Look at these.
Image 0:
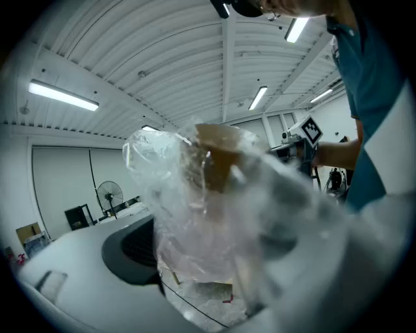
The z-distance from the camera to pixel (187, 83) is 1.6m.
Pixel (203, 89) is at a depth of 2.0m.
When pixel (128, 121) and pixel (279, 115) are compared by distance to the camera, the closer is pixel (128, 121).
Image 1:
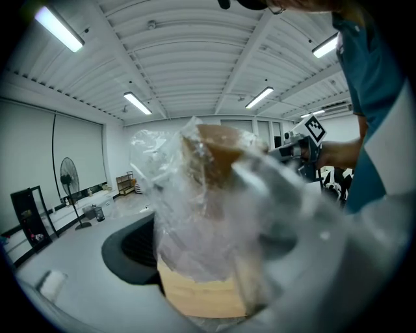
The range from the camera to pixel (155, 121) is 3.5m.
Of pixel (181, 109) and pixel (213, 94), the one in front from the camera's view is pixel (213, 94).
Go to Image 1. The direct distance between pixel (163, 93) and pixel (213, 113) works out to 2.1m.
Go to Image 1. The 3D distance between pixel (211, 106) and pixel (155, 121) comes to 2.3m.
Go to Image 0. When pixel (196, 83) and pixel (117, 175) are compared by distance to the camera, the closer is pixel (196, 83).
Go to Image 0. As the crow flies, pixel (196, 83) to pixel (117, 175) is 3.8m.
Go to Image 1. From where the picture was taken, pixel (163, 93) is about 2.1m away.
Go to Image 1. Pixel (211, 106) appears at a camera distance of 3.3m.
